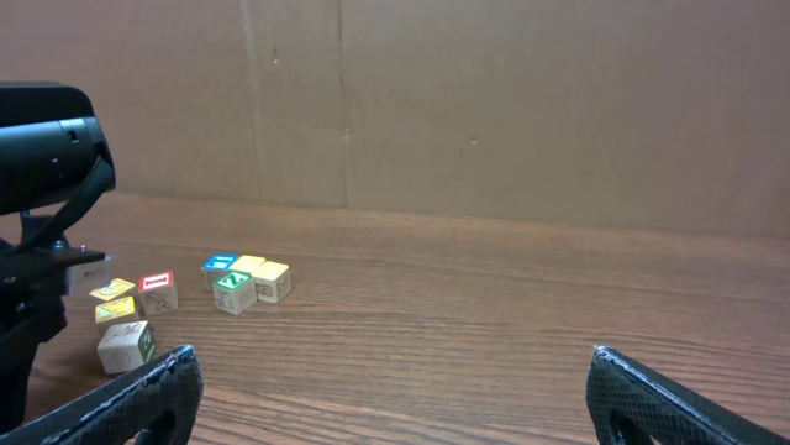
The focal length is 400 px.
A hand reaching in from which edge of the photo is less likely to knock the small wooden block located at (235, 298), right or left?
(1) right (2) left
(1)
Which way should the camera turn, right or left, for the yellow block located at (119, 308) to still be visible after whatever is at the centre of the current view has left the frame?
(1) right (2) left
(2)
